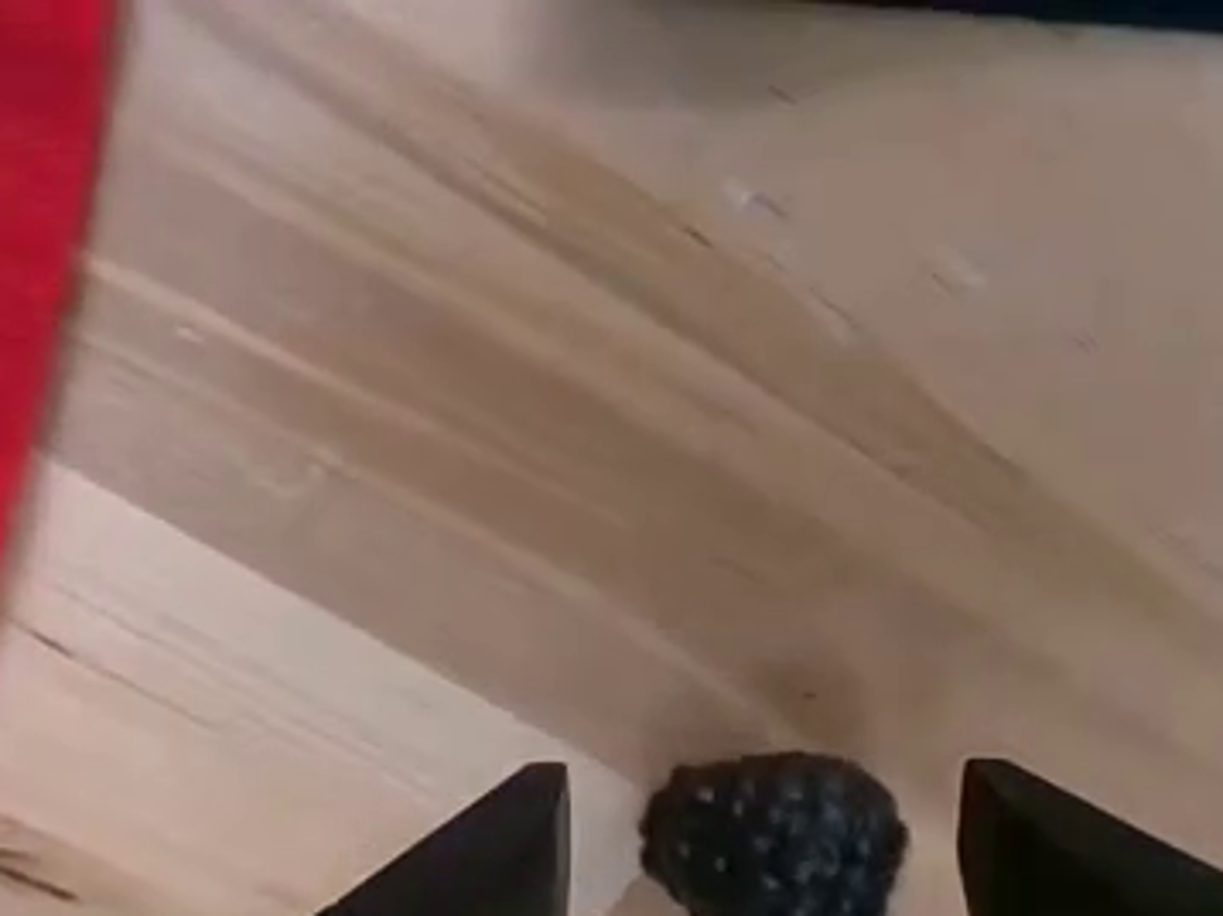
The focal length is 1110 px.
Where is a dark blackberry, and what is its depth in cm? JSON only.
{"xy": [777, 869], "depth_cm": 11.5}
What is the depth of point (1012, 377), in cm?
10.5
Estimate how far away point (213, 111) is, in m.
0.10
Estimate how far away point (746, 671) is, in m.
0.12
